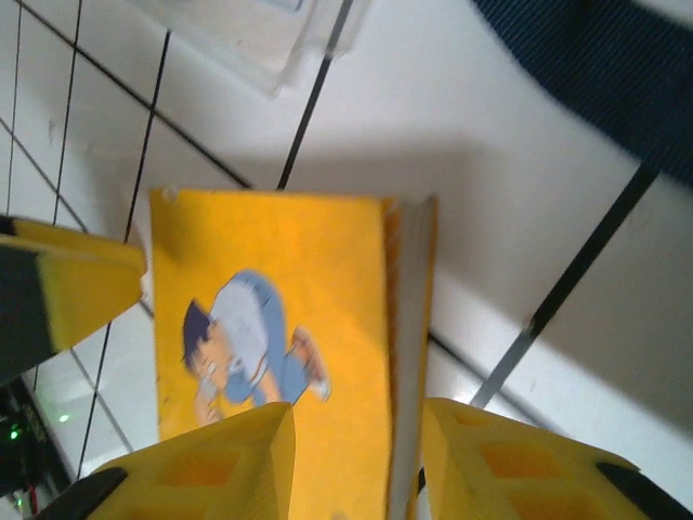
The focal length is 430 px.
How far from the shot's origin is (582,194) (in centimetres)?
9.9

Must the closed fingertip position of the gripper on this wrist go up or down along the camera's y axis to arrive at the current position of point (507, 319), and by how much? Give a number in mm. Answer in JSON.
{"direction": "up", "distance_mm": 20}

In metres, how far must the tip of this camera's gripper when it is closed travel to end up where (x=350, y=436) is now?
0.04

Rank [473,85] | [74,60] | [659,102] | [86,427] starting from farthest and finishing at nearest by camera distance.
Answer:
[86,427], [74,60], [473,85], [659,102]

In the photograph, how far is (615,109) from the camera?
0.09 m

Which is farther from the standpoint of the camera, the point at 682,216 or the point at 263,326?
the point at 263,326

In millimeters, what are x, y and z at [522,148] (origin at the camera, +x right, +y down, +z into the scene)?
(44, -29, 107)

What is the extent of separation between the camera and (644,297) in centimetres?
9.4

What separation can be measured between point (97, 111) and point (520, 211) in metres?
0.25

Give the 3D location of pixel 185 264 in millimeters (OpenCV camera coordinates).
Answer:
(-67, 0, 179)

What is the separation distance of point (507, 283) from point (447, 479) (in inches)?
2.30

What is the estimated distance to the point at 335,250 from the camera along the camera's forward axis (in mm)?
117

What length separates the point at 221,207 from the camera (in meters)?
0.15

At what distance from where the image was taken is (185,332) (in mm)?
187

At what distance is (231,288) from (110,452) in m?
0.21

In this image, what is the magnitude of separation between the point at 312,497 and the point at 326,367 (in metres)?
0.05

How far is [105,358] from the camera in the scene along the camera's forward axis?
0.911ft

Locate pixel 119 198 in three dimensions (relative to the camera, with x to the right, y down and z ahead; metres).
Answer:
(-0.129, -0.038, 0.242)

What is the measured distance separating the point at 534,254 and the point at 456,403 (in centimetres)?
4.6

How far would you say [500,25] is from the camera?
10.5 centimetres

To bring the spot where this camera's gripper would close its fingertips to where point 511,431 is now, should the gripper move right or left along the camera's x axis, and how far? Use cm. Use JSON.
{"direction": "right", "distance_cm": 2.6}

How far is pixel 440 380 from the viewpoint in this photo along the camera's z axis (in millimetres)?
128

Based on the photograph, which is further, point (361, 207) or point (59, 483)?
point (59, 483)

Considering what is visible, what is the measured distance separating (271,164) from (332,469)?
0.11 meters

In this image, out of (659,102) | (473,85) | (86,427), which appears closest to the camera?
(659,102)

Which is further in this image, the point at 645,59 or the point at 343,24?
the point at 343,24

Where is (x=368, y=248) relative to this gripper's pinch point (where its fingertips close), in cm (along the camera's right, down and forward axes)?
(0.4, -3.8, 1.6)
